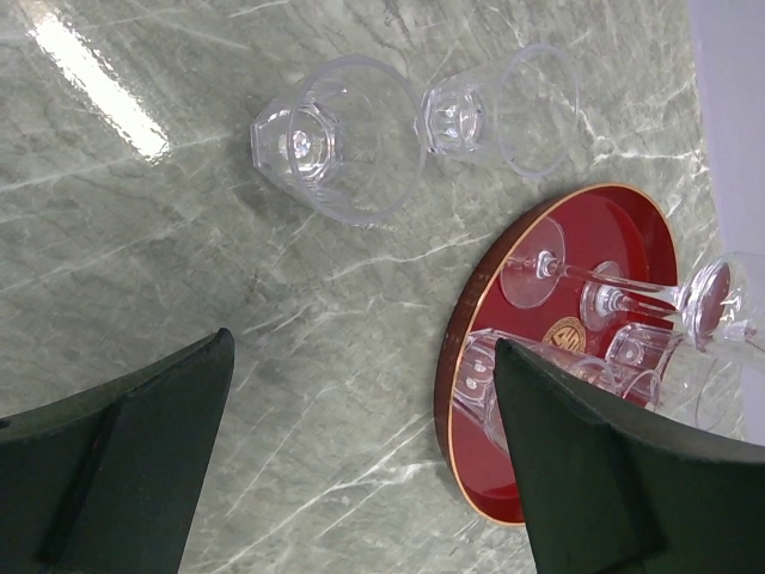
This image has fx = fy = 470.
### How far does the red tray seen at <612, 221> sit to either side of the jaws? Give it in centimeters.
right: 20.8

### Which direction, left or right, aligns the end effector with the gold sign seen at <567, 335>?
right

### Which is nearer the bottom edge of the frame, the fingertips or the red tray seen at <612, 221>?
the fingertips

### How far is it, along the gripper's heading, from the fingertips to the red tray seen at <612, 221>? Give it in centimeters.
23.0

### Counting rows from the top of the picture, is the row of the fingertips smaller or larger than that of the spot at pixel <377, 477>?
smaller

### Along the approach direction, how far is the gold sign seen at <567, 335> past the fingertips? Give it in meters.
0.152

